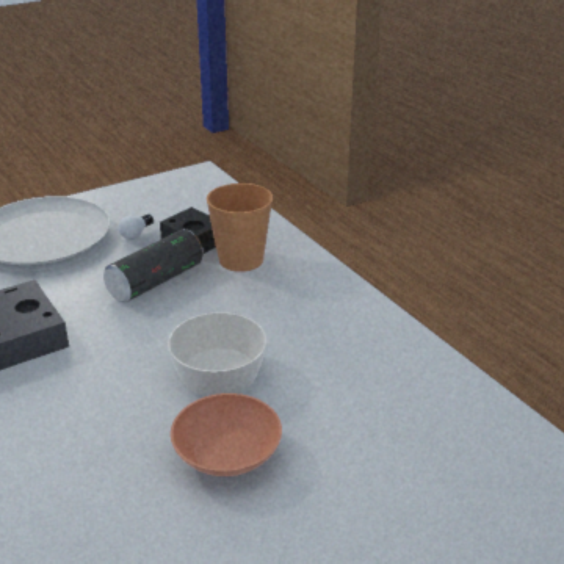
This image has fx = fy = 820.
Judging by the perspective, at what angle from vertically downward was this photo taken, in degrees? 57
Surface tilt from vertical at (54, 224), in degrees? 90
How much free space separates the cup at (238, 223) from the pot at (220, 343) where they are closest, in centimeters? 15.5
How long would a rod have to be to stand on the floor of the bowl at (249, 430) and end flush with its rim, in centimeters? 2.7
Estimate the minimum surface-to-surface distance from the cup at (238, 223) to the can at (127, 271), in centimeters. 1.9
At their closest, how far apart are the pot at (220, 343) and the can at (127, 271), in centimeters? 12.0
